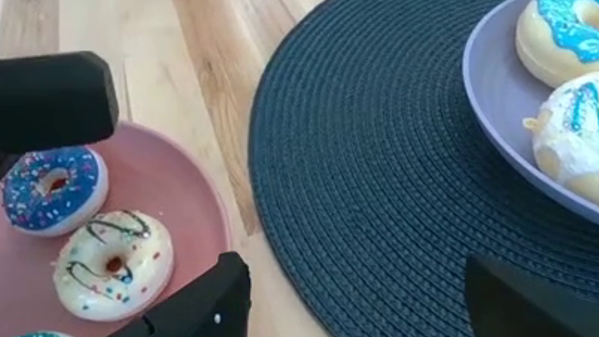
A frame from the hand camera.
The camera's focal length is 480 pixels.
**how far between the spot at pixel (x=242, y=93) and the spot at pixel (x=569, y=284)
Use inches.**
About 8 inches.

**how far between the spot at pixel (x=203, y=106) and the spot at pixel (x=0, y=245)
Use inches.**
About 5 inches.

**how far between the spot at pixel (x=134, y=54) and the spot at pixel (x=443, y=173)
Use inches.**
About 9 inches.

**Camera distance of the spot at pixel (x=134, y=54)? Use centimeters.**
Around 33 centimeters.

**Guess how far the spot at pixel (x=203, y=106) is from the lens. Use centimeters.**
29 centimeters, roughly.

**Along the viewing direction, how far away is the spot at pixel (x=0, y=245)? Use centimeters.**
It's about 23 centimeters away.

